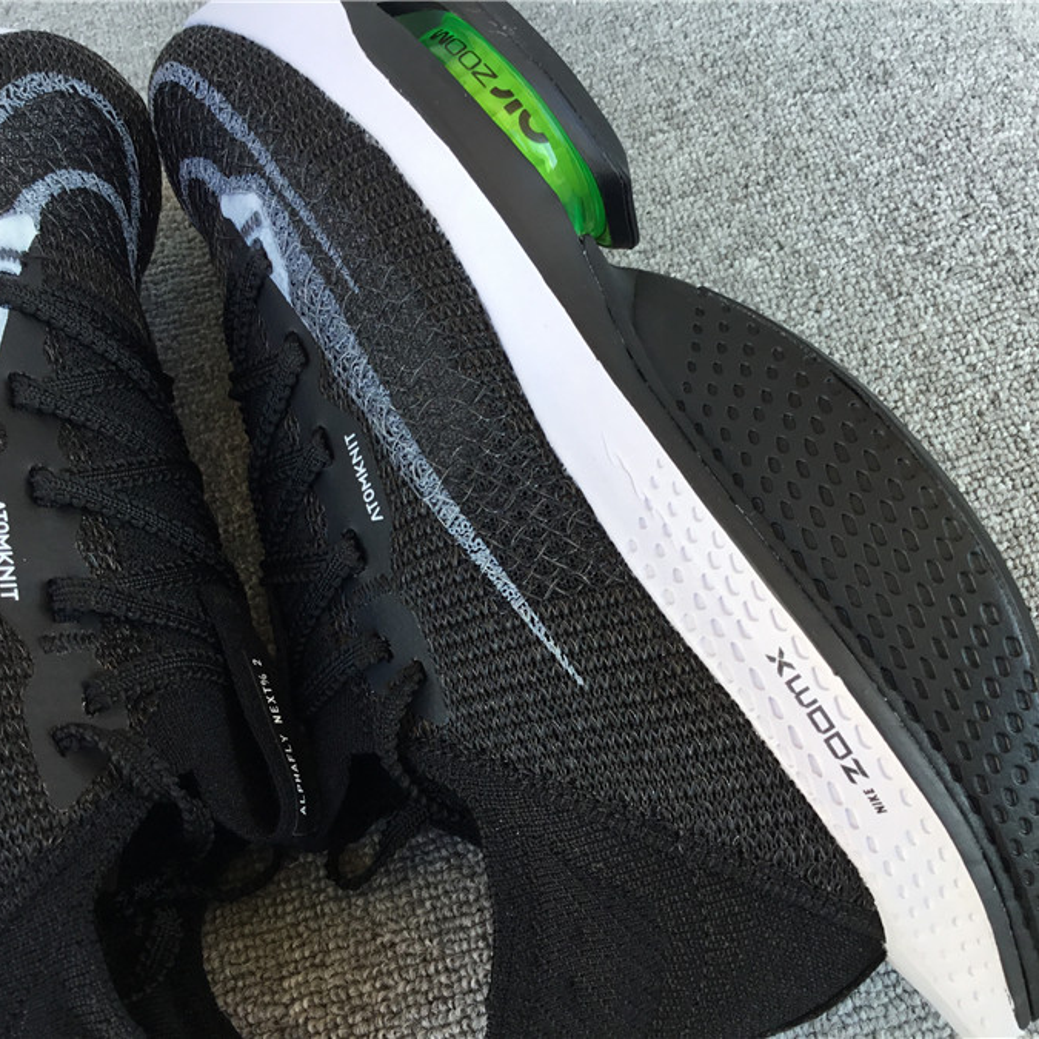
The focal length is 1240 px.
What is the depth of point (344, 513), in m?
0.225
